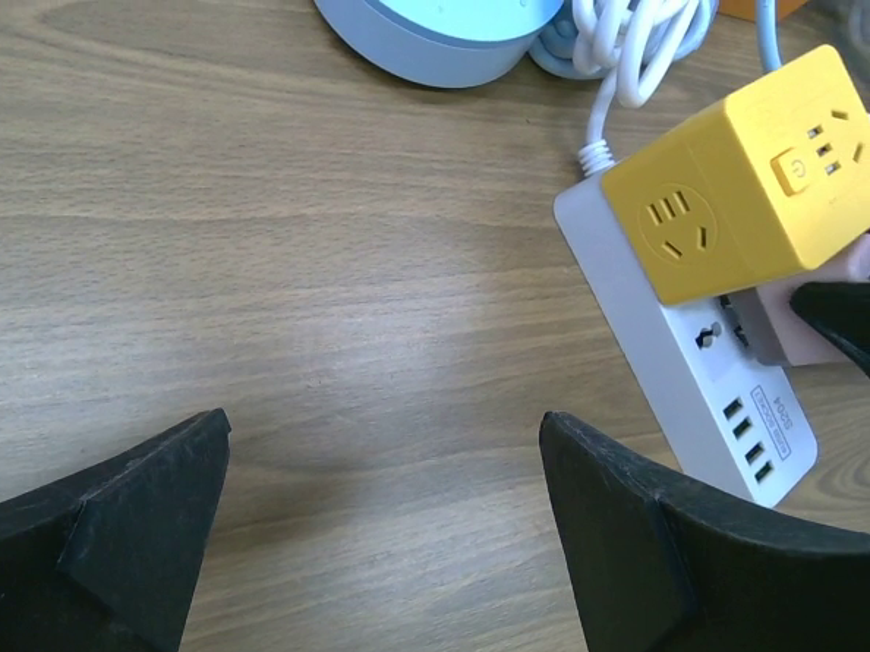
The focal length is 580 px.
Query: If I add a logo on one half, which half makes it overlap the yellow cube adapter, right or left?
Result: Right.
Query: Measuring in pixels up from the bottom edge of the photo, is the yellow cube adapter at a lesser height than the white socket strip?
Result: No.
